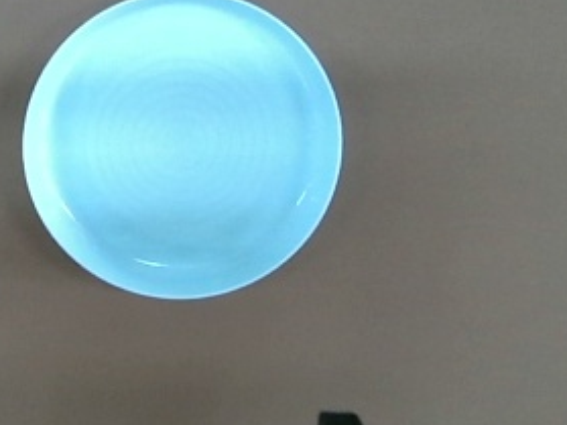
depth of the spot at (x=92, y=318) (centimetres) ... 49.4
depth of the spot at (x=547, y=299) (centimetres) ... 54.8
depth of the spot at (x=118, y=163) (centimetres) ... 46.0
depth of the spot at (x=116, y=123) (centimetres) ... 45.2
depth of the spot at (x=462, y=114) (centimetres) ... 49.4
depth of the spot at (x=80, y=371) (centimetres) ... 50.5
